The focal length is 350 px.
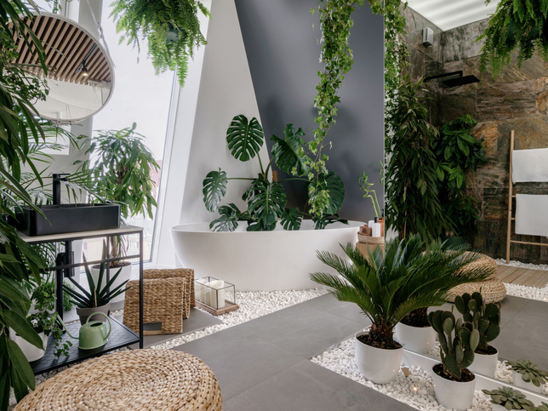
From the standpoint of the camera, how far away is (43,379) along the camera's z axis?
1.84 m

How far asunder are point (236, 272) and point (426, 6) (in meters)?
2.49

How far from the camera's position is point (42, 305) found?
69.7 inches

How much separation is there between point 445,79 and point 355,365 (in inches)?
65.5

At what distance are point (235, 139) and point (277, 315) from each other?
2.21 m

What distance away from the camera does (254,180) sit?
423cm

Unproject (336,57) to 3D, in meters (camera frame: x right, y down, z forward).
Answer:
(0.40, -0.96, 2.26)

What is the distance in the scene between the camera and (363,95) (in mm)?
3648

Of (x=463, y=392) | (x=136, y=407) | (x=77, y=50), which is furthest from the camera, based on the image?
(x=77, y=50)

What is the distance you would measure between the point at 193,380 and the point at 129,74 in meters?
3.52

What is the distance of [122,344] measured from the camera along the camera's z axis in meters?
1.87

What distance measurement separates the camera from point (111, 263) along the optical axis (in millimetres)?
3178

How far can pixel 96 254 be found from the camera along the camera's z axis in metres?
4.02

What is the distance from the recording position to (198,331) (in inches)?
96.9

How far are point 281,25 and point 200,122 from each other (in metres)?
1.39

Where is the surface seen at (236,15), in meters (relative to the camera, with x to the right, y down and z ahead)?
(-0.43, -2.22, 4.08)

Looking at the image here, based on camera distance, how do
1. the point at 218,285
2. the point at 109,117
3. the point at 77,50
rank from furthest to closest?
1. the point at 109,117
2. the point at 218,285
3. the point at 77,50

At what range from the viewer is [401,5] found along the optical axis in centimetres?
213

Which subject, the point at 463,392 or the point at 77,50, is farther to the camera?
the point at 77,50

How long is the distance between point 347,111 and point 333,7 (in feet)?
5.90

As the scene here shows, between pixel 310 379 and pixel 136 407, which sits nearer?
pixel 136 407

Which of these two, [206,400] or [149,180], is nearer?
[206,400]

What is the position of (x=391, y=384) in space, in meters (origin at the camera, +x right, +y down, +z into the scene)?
(0.61, 0.92, 1.82)
